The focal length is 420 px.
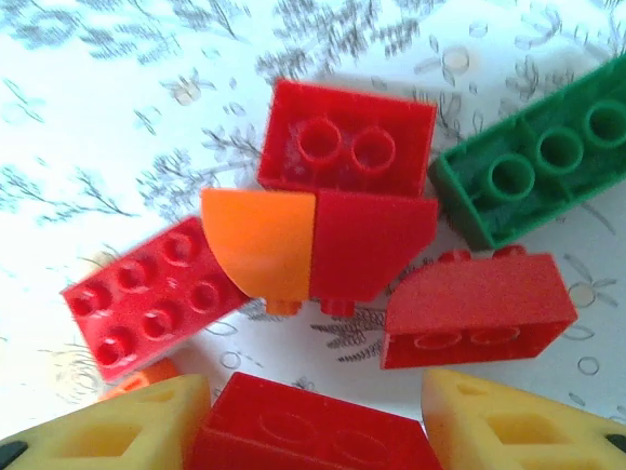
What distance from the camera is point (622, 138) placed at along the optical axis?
11.8cm

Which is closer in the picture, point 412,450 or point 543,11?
point 412,450

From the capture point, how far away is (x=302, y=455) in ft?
0.252

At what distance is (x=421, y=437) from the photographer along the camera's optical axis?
0.091m

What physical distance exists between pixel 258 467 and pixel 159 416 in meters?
0.021

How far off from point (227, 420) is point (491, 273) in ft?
0.246

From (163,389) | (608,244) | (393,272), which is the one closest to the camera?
(163,389)

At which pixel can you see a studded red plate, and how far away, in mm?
[148, 290], 125 mm

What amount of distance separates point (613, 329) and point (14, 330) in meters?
0.203

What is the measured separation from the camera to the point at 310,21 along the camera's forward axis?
0.490 feet

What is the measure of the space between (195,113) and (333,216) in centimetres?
7.1

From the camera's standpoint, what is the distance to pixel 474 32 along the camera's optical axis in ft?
0.480

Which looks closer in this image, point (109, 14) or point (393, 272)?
point (393, 272)

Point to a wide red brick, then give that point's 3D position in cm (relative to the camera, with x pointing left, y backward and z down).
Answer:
[305,447], at (0.1, -8.0, 4.0)

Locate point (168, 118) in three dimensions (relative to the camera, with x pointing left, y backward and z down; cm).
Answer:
(5.2, -14.9, -4.2)

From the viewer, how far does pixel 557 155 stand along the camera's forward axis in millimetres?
124

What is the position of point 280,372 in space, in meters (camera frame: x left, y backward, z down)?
(0.011, -0.141, 0.046)

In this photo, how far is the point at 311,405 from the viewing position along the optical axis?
3.75 inches

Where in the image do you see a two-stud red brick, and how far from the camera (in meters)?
(347, 138), 0.128 meters

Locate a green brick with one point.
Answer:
[532, 166]

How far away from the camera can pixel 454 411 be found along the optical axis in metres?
0.072
